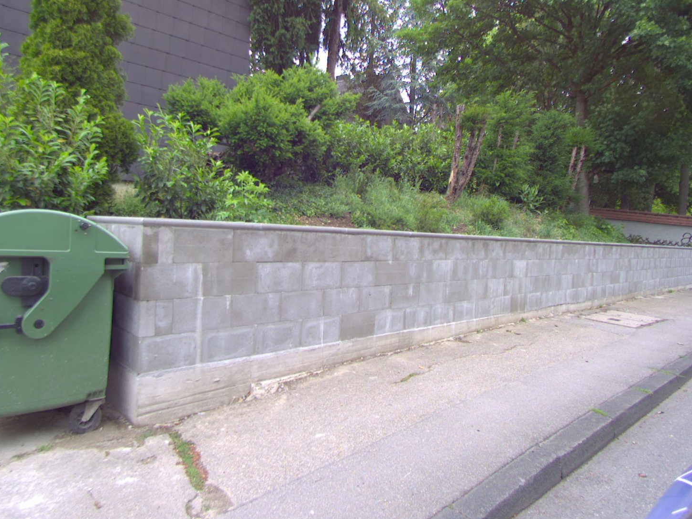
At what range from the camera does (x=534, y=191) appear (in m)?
13.2

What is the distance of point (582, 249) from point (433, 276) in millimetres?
4445

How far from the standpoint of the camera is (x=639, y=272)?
11.2 meters

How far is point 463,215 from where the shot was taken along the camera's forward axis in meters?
9.96

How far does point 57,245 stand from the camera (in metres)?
2.75

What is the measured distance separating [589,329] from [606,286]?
10.9 feet

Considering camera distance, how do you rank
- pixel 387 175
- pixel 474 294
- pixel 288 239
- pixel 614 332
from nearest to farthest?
pixel 288 239
pixel 474 294
pixel 614 332
pixel 387 175

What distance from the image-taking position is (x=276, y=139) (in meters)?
6.19

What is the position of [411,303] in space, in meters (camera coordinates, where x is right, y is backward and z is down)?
(0.72, -5.41, 0.47)

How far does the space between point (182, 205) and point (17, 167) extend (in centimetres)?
172

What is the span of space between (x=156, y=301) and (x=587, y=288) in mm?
8190

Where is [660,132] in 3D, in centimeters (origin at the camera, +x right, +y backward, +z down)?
(1114, -1764, -436)

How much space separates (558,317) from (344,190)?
3.85 m

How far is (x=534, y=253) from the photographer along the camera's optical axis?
24.5ft

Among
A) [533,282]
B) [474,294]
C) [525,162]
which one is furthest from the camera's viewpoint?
[525,162]

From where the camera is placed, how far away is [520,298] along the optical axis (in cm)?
721

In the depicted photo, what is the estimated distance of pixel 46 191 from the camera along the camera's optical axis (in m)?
3.98

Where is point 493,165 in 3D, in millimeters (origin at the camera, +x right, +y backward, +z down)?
(3804, -12549, -2348)

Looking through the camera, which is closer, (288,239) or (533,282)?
(288,239)

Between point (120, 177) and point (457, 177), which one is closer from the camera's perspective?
point (120, 177)

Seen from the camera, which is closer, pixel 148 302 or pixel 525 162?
pixel 148 302

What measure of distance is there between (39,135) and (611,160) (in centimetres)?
1891

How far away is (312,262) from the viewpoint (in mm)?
4308
